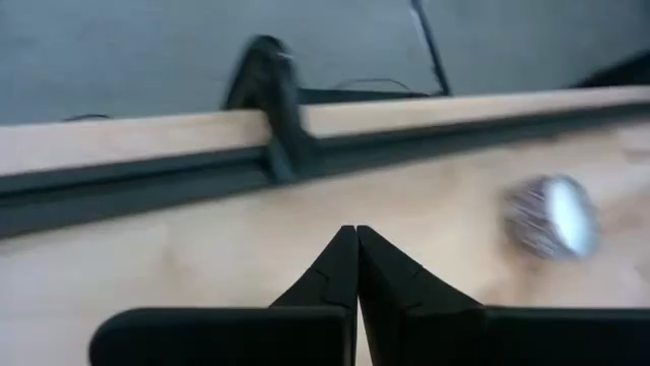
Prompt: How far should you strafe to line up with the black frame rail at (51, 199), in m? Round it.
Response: Close to 0.12 metres to the left.

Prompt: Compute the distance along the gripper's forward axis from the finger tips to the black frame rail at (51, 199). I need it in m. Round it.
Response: 0.02 metres or so.

